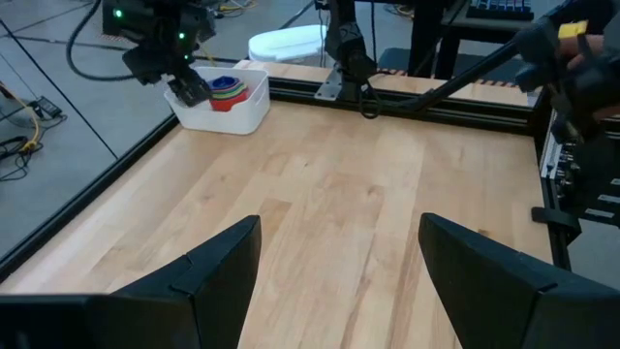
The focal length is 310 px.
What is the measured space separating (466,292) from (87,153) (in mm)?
2531

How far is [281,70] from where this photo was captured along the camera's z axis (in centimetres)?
83.9

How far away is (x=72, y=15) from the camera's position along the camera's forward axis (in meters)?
4.076

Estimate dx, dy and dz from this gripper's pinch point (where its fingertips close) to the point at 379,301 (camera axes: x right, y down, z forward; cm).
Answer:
(7.3, 13.7, 28.1)

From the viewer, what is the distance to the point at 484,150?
57.2cm

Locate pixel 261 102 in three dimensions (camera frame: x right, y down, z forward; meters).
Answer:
(-0.110, -0.159, 0.669)

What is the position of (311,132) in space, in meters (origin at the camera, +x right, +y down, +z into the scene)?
(-0.003, -0.093, 0.652)

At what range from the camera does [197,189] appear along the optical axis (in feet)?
1.837

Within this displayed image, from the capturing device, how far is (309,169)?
0.574 metres

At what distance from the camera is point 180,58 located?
20.17 inches

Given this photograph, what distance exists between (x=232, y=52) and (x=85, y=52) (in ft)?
5.492

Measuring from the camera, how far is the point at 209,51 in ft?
10.076

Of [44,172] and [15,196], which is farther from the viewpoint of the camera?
[44,172]

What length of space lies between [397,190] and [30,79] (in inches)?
147.60

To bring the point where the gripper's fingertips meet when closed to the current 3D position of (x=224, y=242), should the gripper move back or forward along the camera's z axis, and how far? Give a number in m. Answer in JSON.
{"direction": "back", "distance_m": 0.028}

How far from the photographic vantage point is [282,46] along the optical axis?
1475 millimetres

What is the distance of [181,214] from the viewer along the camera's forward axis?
0.519 m

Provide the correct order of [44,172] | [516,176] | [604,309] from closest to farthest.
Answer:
1. [604,309]
2. [516,176]
3. [44,172]

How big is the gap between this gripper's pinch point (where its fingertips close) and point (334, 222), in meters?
0.378

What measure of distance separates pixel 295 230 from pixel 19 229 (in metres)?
1.941

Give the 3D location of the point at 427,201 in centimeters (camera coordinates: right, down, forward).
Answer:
(18.3, 3.8, 49.8)

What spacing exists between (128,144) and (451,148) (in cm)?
213.0

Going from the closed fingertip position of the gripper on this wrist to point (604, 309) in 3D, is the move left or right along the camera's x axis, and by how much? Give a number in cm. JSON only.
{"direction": "right", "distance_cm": 3.3}

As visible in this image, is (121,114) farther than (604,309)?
Yes

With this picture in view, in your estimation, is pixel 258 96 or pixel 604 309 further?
pixel 258 96

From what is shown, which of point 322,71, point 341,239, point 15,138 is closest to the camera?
point 341,239

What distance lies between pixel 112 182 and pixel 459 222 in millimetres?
611
